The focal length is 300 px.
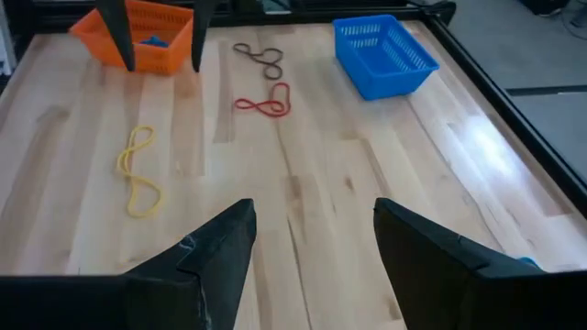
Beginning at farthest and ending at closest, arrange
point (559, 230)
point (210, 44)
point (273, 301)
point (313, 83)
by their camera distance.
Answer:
point (210, 44), point (313, 83), point (559, 230), point (273, 301)

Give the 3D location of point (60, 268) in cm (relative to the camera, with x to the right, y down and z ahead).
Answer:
(-22.3, 10.2, 28.6)

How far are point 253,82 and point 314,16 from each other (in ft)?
0.717

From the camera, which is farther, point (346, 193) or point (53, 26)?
point (53, 26)

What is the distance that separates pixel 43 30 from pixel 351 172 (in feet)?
1.852

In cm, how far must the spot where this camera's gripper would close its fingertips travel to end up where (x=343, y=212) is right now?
24.3

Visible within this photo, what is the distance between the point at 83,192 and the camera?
33.5 centimetres

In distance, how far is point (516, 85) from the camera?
190.3 centimetres

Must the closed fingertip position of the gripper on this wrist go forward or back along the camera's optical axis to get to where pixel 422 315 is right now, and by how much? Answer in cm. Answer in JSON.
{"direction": "back", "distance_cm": 3.2}

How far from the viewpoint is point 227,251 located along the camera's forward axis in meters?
0.073

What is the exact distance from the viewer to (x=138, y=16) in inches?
19.60

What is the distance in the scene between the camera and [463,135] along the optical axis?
1.414 ft

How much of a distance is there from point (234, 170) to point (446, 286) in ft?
1.046

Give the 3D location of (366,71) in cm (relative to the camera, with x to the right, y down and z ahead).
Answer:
(10.6, -12.9, 42.7)

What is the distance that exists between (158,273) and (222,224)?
2.6cm

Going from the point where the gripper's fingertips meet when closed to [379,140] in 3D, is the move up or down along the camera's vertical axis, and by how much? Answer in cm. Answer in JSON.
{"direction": "up", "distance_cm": 4.9}

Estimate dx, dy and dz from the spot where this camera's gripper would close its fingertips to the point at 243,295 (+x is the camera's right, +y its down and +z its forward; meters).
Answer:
(-0.057, 0.108, 0.175)

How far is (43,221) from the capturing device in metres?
0.311

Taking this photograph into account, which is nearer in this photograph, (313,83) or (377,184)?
(377,184)

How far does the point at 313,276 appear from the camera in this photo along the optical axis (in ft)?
0.980

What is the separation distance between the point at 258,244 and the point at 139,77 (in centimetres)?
32.6

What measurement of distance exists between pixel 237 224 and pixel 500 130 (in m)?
0.490

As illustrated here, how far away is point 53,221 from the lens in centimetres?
31.2

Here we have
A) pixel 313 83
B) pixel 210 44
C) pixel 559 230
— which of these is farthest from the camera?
pixel 210 44

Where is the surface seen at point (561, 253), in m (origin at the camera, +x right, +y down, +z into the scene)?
(0.302, 0.102, 0.331)

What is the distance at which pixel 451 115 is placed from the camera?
1.492 ft

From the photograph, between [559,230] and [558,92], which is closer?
[559,230]
